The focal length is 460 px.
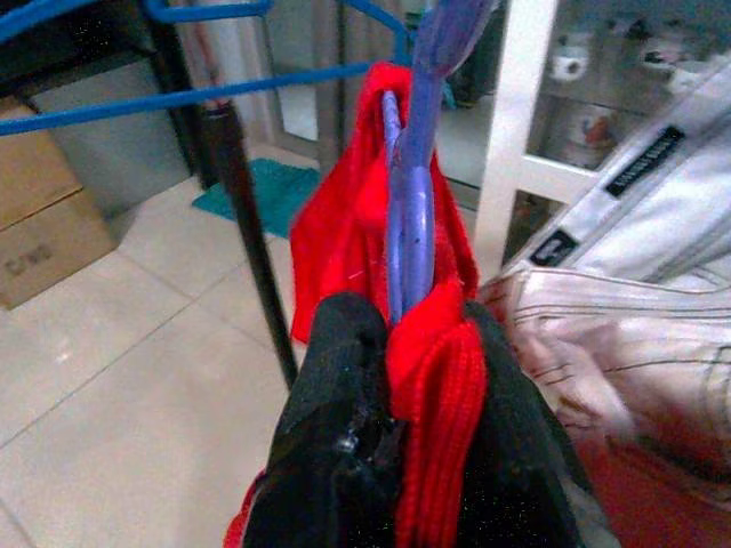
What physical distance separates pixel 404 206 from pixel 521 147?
26.52 inches

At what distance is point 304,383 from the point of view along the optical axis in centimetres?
6.5

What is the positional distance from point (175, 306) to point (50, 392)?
300 millimetres

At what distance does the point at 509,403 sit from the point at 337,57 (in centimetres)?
110.4

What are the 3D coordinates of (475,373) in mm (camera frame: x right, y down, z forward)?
(14, 14, 60)

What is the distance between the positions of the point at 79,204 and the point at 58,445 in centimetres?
59.2

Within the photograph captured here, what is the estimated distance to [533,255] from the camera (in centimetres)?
35.0

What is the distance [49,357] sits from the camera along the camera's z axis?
101.8cm

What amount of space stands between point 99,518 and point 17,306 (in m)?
0.648

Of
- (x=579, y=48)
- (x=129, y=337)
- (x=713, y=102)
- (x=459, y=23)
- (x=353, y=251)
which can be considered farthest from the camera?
(x=129, y=337)

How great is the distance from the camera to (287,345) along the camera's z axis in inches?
19.49

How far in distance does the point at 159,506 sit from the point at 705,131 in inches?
35.61

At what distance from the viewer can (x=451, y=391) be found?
0.193ft

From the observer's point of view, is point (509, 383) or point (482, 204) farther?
point (482, 204)

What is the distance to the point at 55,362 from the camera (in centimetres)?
100.9

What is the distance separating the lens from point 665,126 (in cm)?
29.4

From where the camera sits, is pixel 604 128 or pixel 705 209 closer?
pixel 705 209

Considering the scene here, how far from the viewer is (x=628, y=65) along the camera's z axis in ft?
2.124

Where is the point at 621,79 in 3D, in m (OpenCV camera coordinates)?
(0.362, -0.268, 0.652)

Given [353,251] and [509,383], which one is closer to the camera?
[509,383]

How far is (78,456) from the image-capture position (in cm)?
85.6

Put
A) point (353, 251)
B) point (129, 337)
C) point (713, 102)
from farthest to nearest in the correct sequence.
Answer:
point (129, 337) → point (713, 102) → point (353, 251)

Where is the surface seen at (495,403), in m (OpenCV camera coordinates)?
(0.017, 0.018, 0.061)
